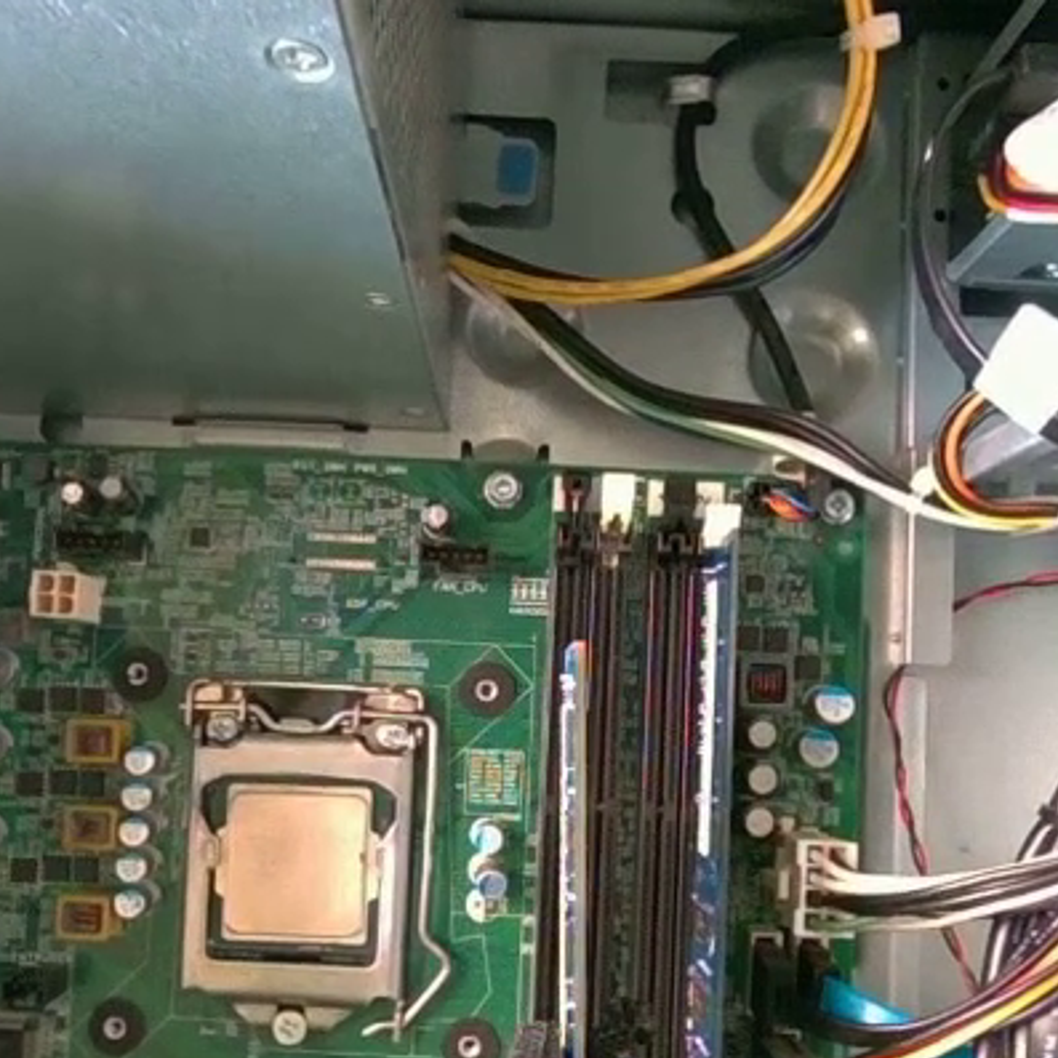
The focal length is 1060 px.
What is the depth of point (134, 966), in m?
0.224
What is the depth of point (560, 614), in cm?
22.6
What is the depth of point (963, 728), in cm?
24.3
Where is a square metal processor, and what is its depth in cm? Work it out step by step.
Position in the image: (291, 872)
Opposite edges: (289, 942), (296, 788)
Size in pixels = sqrt((296 - 289)^2 + (942 - 788)^2) = 154 px
Actual size ≈ 3.2 cm
Depth = focal length * actual size / size in pixels = 1060 * 3.2 / 154 = 22.0 cm
